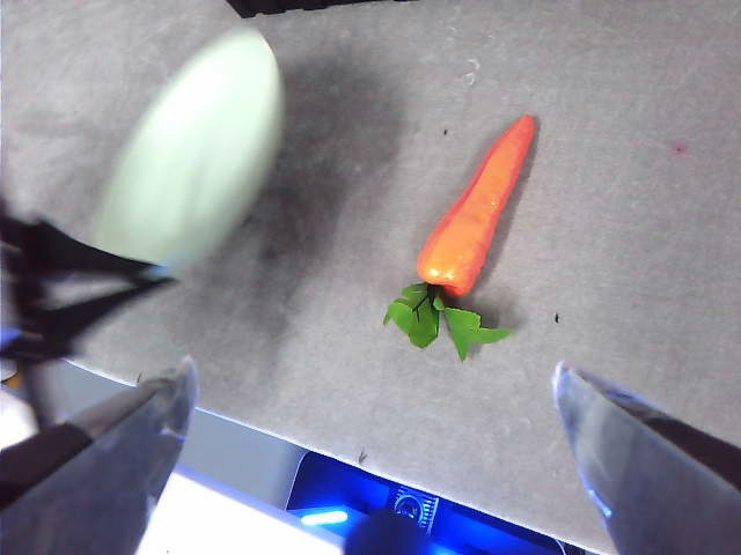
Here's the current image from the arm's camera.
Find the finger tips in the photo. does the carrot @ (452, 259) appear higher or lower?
higher
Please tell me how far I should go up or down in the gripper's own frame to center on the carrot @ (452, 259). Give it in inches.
down: 1.6
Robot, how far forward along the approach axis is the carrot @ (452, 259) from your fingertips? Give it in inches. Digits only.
8.1
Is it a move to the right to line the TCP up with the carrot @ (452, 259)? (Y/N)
Y
